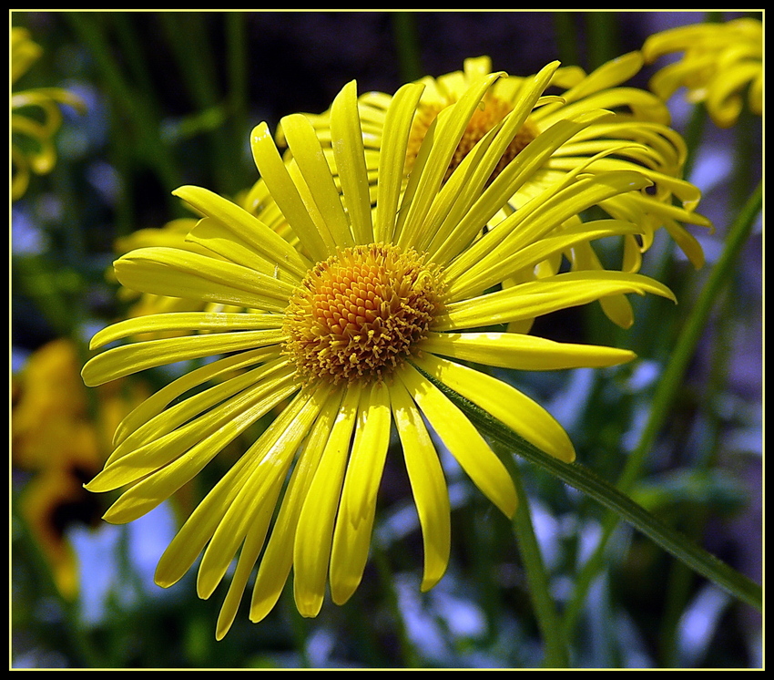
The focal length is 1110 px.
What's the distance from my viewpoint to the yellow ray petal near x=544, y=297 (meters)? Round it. 0.10
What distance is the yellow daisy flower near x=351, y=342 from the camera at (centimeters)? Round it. 11
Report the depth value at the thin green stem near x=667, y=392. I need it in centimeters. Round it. 13
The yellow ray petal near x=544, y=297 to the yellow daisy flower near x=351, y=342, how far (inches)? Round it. 1
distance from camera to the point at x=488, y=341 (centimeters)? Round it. 10
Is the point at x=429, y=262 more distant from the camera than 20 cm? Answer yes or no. No.
